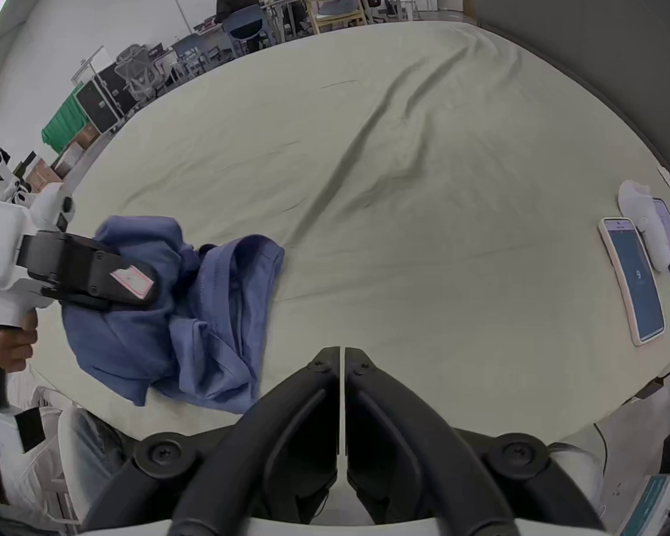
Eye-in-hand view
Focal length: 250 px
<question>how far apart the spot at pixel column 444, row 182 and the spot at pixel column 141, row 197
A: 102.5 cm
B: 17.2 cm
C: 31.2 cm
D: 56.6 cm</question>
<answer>D: 56.6 cm</answer>
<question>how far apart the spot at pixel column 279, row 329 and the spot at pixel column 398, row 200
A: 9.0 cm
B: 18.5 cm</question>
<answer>B: 18.5 cm</answer>
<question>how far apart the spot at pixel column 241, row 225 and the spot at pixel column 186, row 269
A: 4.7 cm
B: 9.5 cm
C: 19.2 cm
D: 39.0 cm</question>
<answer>B: 9.5 cm</answer>
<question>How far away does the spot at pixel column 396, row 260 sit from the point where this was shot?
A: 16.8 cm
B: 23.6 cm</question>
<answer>B: 23.6 cm</answer>
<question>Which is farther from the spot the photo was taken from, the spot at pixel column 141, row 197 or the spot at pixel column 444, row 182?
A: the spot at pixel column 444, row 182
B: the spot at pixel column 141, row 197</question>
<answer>B: the spot at pixel column 141, row 197</answer>
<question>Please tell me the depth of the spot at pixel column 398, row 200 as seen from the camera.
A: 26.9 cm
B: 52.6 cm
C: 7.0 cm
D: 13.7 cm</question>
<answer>A: 26.9 cm</answer>
